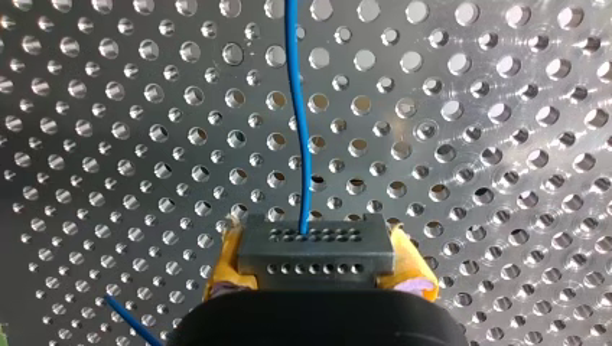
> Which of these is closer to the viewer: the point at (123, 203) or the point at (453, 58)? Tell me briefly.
The point at (453, 58) sits closer.
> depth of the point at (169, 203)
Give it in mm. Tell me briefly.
Approximately 238 mm.
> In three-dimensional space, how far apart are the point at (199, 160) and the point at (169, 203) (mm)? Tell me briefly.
It's about 35 mm.
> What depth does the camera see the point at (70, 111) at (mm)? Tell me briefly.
Around 222 mm.
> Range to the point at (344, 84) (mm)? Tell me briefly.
The point at (344, 84) sits about 201 mm away.
